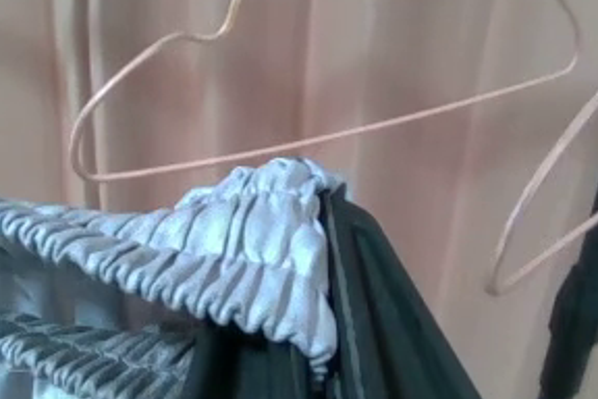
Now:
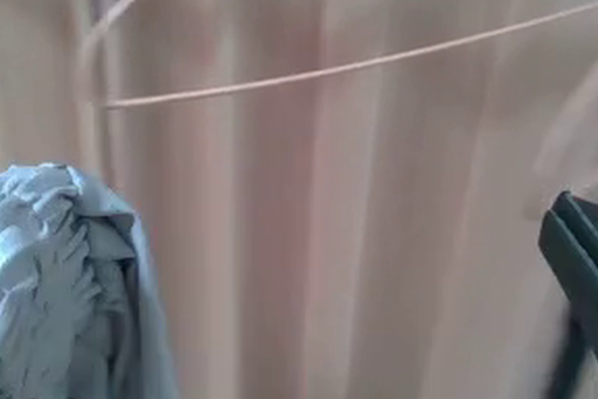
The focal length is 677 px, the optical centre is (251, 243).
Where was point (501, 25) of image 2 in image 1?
[476, 87]
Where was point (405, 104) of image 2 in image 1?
[386, 161]
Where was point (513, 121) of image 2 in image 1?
[491, 177]
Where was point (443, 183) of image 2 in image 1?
[424, 237]
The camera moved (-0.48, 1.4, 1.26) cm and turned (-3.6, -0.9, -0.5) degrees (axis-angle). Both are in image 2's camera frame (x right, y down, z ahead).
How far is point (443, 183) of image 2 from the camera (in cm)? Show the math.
Same point in image 1: (424, 237)
Lens distortion: small
Without the rotation = (424, 237) rotated by (3.6, 0.9, 0.5) degrees = (436, 196)
Disparity in y = 196 - 183 = 13 px
Pixels from centre = 196 - 243 = -47 px
Depth = (focal length * move down - pixels from centre * move ahead) / disparity = (677 * 1.4 - (-47) * 1.26) / 13 = (947.8 - (-59.22)) / 13 = 1007.02 / 13 = 77.5 cm
